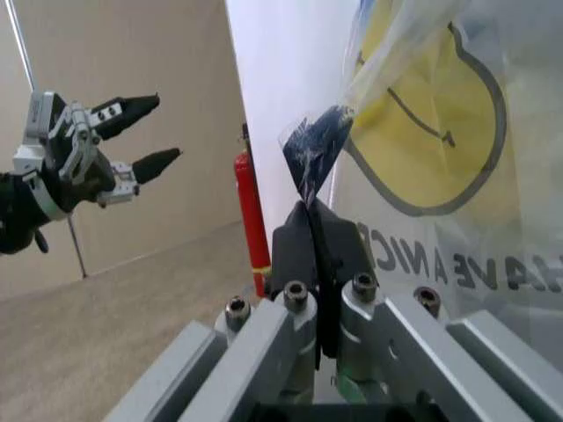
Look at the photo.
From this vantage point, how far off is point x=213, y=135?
about 7.2 ft
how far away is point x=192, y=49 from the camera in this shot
about 6.8 ft
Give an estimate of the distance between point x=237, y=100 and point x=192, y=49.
about 1.4 ft
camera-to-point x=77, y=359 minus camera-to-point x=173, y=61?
about -3.3 ft
